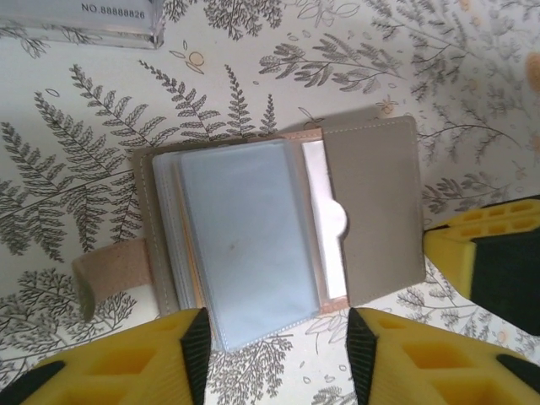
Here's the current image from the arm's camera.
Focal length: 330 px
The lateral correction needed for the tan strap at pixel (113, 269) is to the left.
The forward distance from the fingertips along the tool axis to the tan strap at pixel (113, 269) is 5.0 cm.
